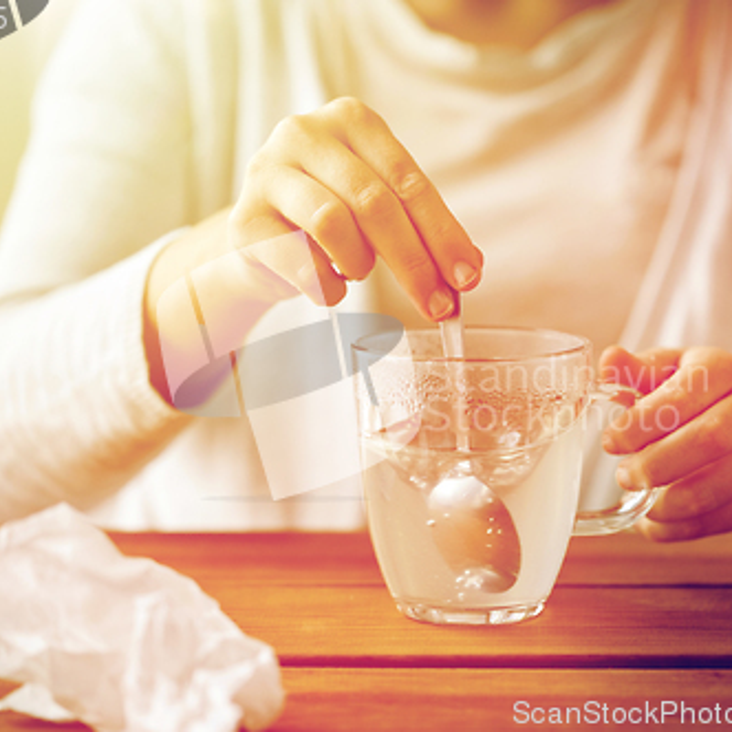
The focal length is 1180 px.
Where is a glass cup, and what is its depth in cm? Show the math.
Location: (479, 468)
Edge pixels: (477, 329), (481, 622)
Size in pixels = sqrt((481 - 477)^2 + (622 - 329)^2) = 293 px
Actual size: about 10.2 cm
Depth = focal length * actual size / size in pixels = 1180 * 10.2 / 293 = 41.1 cm
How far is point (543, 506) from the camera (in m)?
0.41
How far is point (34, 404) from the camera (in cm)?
59.9
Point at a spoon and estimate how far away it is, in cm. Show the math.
Location: (472, 508)
Edge pixels: (457, 296), (486, 591)
Size in pixels = sqrt((486 - 457)^2 + (591 - 296)^2) = 296 px
Actual size: about 10.3 cm
Depth = focal length * actual size / size in pixels = 1180 * 10.3 / 296 = 41.1 cm
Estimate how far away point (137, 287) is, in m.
0.55
